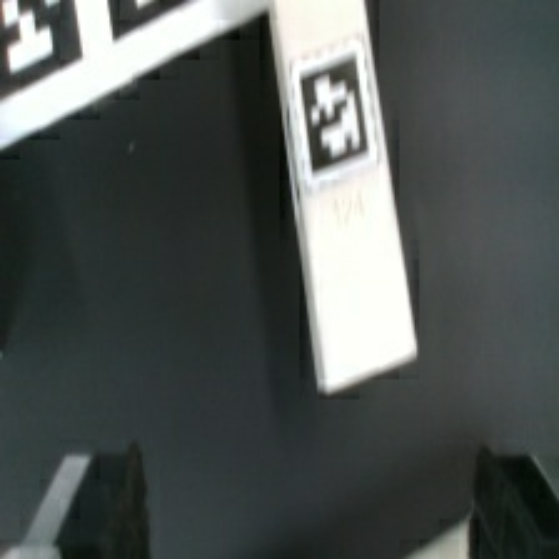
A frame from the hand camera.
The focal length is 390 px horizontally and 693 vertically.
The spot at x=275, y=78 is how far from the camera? 16.6 cm
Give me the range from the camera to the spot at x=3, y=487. 15.2 cm
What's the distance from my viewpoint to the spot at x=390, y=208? 13.2 cm
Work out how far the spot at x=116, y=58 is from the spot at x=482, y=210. 15.7 cm
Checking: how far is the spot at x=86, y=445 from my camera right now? 15.4 cm
